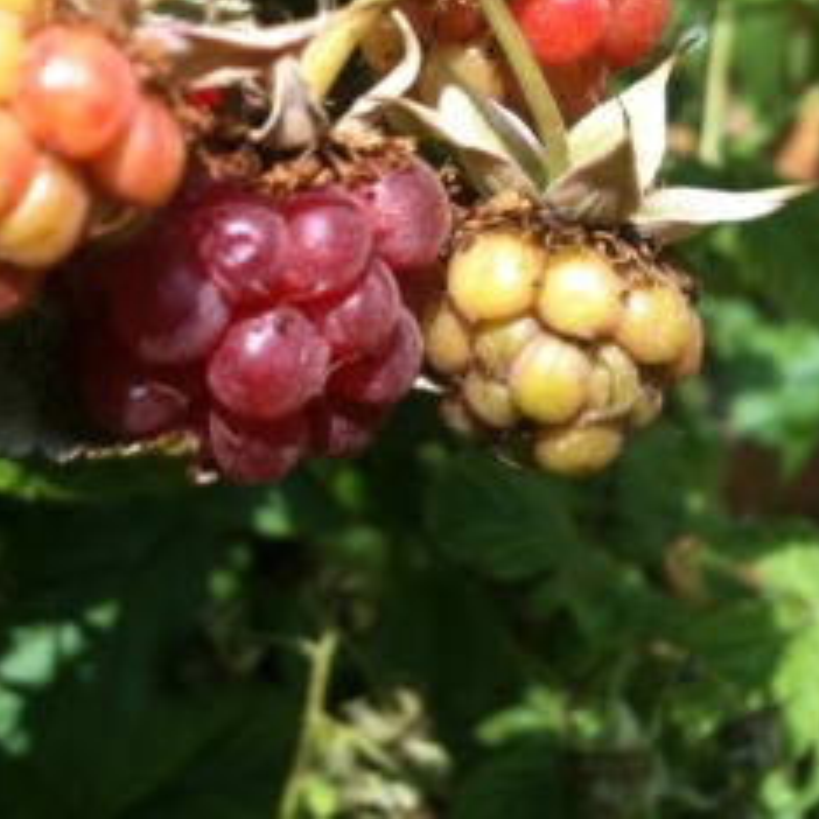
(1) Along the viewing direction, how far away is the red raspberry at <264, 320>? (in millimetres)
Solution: Approximately 179 mm
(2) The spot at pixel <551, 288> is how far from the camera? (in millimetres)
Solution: Approximately 191 mm
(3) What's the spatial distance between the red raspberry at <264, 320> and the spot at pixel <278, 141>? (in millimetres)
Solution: Approximately 8 mm
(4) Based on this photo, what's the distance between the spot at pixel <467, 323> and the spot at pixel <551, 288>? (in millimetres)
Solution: Approximately 5 mm
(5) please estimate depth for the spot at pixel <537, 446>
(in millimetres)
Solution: Approximately 195 mm
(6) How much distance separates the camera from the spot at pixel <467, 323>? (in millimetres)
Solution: Approximately 193 mm
